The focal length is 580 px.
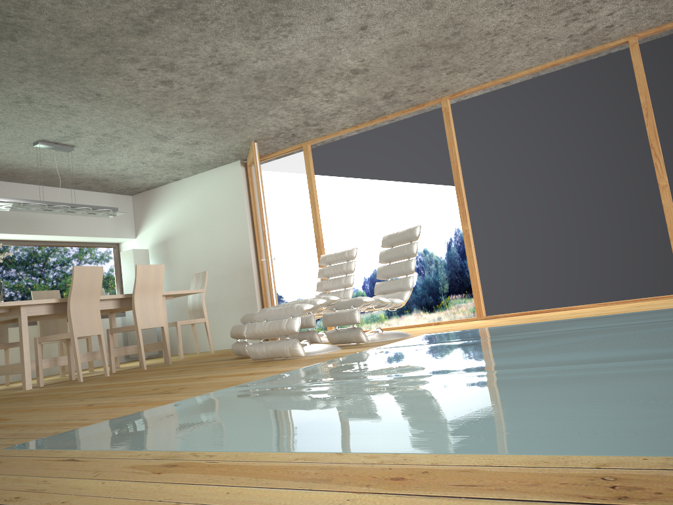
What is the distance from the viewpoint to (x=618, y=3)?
15.6 feet

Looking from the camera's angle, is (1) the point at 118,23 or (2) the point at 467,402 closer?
(2) the point at 467,402

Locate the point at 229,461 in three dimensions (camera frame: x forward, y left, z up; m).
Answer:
(1.33, 0.25, -0.52)

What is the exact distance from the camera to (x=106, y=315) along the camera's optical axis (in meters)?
8.11

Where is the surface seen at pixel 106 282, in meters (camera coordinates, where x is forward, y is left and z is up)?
(8.71, 3.45, -0.71)

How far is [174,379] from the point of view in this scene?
3.91 meters

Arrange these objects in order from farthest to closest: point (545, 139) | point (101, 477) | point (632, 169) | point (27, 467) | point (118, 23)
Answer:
point (545, 139) → point (632, 169) → point (118, 23) → point (27, 467) → point (101, 477)

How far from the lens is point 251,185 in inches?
301

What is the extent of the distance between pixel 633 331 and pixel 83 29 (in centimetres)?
391

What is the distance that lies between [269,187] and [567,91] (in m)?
19.2

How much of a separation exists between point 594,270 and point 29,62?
17.0 ft

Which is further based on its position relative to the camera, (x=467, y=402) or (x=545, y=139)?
(x=545, y=139)

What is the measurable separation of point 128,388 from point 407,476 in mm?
3113

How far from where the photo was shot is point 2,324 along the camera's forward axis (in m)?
6.20

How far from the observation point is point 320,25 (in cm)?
442

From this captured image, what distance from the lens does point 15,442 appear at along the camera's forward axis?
6.87ft

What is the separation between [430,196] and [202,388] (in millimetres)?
4025

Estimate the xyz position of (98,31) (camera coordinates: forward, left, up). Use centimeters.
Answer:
(407, 166, 142)

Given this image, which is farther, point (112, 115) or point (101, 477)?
point (112, 115)

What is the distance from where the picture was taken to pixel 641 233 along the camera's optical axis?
211 inches

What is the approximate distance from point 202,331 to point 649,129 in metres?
5.88

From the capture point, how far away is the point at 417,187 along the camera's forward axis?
6.55 m

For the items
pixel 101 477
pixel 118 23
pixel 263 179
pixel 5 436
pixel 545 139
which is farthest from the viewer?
pixel 263 179
